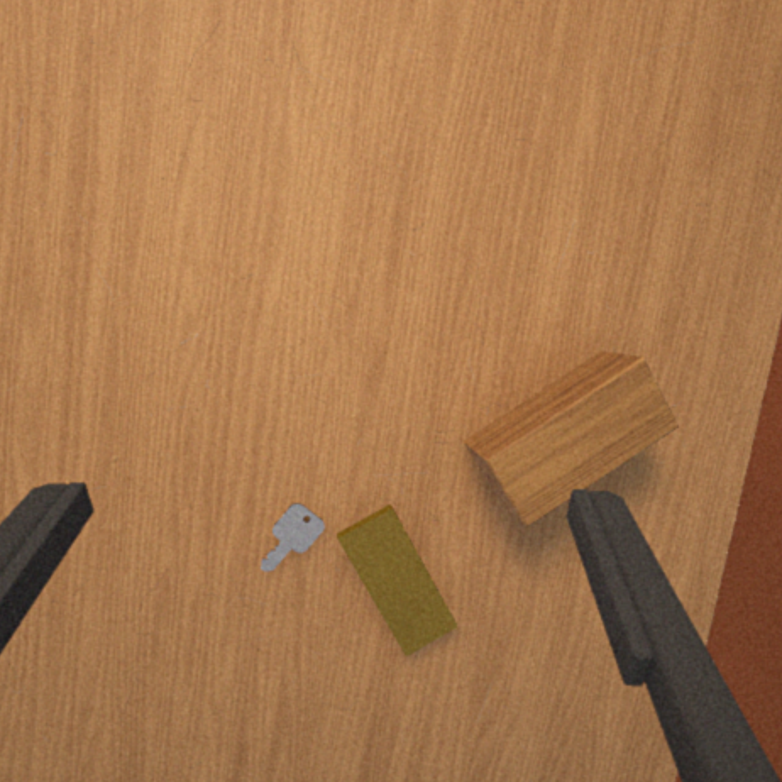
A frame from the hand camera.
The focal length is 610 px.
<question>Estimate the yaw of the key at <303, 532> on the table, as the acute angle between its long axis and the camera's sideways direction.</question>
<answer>49°</answer>
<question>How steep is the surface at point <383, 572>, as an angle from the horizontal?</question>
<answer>0°</answer>
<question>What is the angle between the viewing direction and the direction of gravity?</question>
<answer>11°</answer>
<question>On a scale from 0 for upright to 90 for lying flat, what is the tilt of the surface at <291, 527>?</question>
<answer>90°</answer>
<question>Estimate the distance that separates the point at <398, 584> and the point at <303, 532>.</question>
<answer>5.9 centimetres</answer>
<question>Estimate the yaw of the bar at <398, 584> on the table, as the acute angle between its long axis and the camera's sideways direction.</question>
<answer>63°</answer>
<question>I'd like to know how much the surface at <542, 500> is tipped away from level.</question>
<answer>0°</answer>
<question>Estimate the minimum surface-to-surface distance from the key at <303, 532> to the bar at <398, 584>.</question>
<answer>0.8 centimetres</answer>
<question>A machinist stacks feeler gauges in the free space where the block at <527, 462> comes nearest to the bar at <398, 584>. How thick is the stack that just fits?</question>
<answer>5.2 centimetres</answer>
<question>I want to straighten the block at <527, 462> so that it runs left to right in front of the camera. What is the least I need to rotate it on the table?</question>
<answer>32°</answer>
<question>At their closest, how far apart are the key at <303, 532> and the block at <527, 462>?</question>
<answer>8.7 centimetres</answer>
